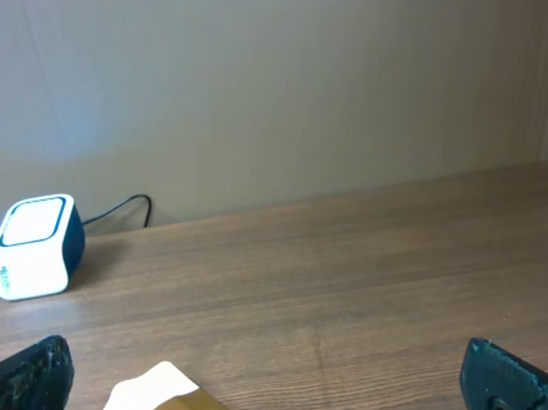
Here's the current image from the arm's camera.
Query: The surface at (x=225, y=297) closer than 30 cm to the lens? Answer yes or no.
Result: No.
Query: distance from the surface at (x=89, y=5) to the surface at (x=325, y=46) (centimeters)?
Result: 31.8 cm.
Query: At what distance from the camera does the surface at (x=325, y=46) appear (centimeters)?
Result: 57.3 cm.
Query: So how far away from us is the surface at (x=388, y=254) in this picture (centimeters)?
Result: 47.5 cm.
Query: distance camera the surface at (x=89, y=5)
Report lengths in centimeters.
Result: 51.7 cm.
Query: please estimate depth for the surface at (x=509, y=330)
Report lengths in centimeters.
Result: 34.5 cm.
